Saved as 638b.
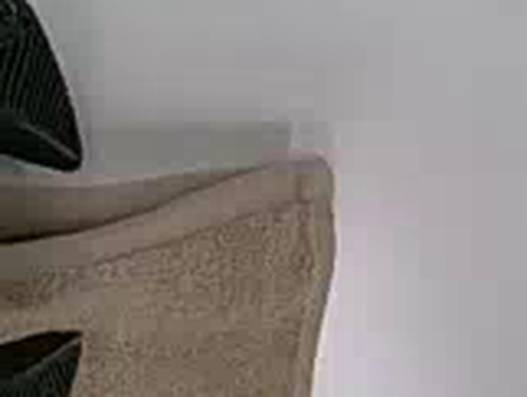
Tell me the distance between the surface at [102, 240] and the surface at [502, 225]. 0.192 metres.
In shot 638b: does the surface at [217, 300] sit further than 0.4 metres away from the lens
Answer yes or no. No.
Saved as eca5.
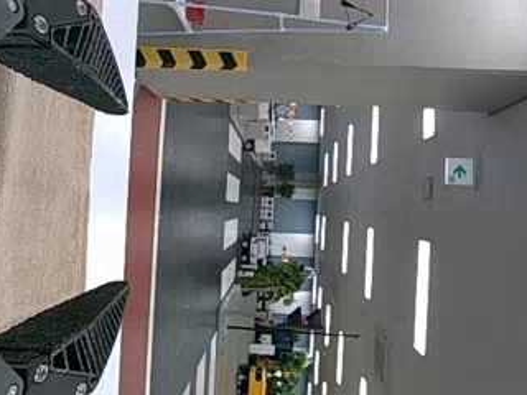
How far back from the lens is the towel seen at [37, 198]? 0.358 metres.
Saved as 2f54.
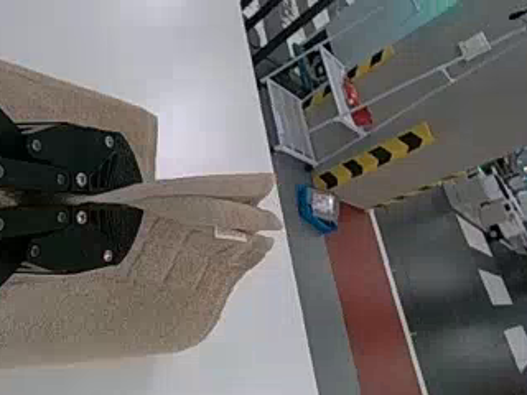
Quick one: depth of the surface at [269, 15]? 3.062 metres.
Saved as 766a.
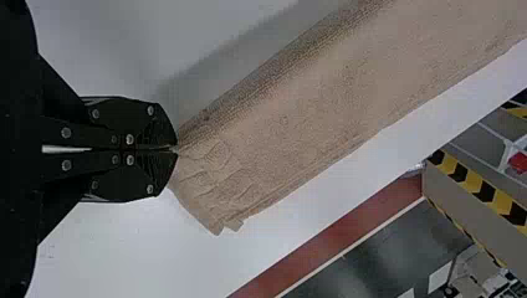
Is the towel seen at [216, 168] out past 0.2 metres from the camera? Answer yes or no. Yes.
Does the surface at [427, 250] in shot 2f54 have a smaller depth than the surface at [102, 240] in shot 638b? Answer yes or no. No.
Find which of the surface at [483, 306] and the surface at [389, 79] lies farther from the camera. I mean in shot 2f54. The surface at [483, 306].
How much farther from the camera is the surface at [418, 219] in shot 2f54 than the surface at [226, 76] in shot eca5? 1.850 metres.
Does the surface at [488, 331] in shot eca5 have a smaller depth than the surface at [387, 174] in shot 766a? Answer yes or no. No.
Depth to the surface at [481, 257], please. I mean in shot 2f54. 6.241 metres.
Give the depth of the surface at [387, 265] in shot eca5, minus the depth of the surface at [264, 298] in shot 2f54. 4.934 metres.
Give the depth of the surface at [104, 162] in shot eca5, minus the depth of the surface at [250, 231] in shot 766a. 0.158 metres.
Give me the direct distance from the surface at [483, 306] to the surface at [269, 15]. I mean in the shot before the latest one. 4.714 metres.
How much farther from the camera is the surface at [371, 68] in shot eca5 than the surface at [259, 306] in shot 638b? 1.862 metres.
